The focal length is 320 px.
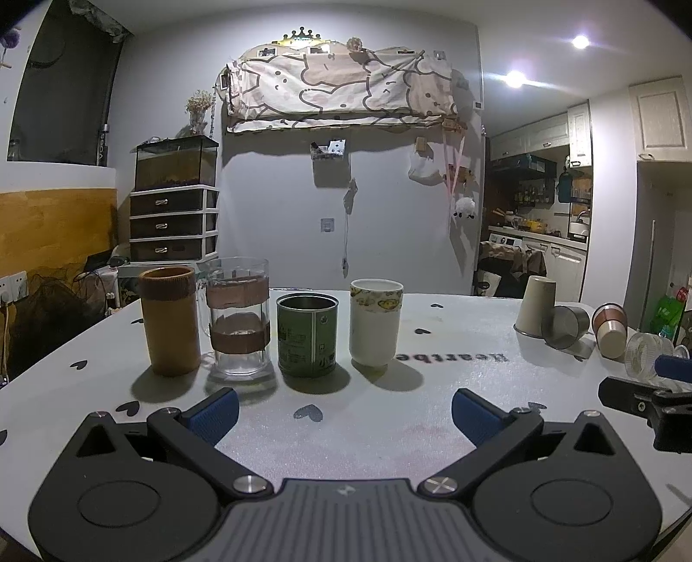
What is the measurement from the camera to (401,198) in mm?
1232

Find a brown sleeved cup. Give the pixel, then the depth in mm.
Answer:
[170,320], 322 mm

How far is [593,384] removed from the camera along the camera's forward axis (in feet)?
1.123

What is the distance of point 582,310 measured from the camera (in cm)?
47.1

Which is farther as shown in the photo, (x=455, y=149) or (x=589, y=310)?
(x=455, y=149)

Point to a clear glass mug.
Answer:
[239, 316]

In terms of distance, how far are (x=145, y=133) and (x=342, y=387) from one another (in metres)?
1.449

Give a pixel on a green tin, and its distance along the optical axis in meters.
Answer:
[307, 335], 0.350 meters

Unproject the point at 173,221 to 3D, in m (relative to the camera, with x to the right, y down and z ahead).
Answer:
(-0.616, -0.341, 1.011)

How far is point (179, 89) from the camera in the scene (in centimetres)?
101.9

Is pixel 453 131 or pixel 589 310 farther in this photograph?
pixel 453 131

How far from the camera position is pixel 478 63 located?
3.374 feet

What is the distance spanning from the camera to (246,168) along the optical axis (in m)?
1.168

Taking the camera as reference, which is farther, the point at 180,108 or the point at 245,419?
the point at 180,108

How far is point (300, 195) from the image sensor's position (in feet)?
3.990

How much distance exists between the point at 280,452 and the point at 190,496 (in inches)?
8.19

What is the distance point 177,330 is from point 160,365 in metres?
0.052

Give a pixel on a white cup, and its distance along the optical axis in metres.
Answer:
[375,320], 0.367 metres

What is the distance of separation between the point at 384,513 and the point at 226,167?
137.3 cm

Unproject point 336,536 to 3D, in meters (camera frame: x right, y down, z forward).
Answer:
(-0.001, 0.038, 0.047)

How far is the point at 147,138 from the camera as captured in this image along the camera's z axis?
107.8 centimetres
